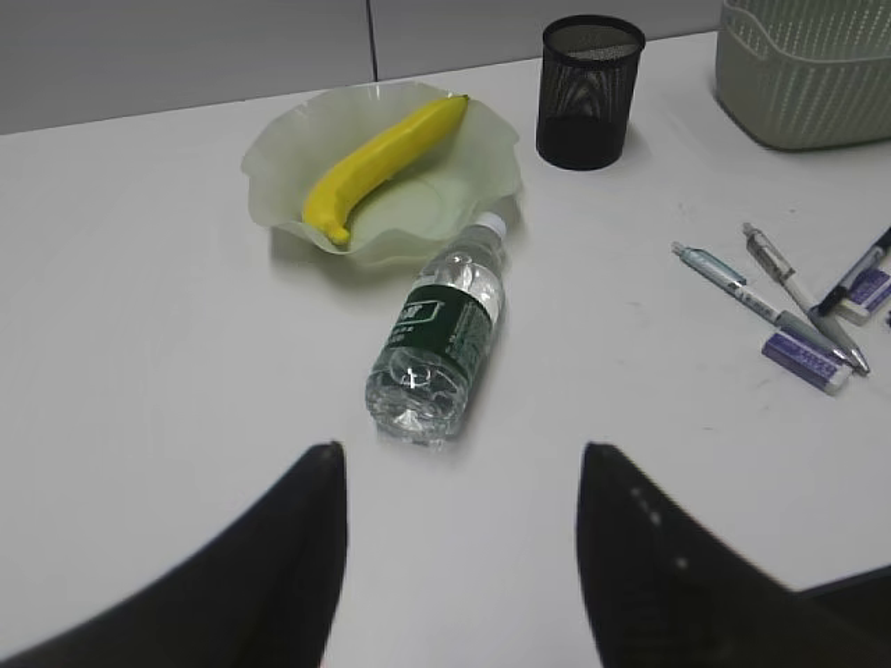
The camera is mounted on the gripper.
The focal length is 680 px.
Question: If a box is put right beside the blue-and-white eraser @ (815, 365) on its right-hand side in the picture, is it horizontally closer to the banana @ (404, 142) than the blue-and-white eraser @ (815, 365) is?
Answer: no

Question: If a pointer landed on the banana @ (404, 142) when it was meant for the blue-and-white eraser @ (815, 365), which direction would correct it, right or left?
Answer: right

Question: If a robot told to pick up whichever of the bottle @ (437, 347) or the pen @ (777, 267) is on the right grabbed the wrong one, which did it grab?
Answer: the bottle

